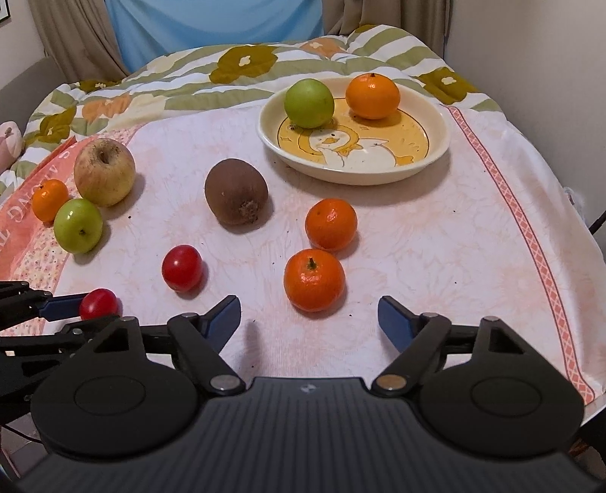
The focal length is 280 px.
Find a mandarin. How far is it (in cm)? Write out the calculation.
Position in the image: (314, 280)
Edge pixels: (309, 249), (319, 312)
Apparent size = √((319 − 309)² + (312 − 249)²) = 64 px
True size ≈ 3.9 cm
Depth = focal length × true size ÷ apparent size = 280 × 3.9 ÷ 64 = 17.1 cm
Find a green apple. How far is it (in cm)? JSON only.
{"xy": [308, 102], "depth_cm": 26.3}
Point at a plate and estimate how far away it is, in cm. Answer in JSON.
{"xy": [439, 152], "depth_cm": 21.9}
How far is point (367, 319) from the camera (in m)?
0.175
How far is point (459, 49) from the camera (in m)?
0.980
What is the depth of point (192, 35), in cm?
114.5
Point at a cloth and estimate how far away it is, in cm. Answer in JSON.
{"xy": [435, 243], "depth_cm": 20.6}
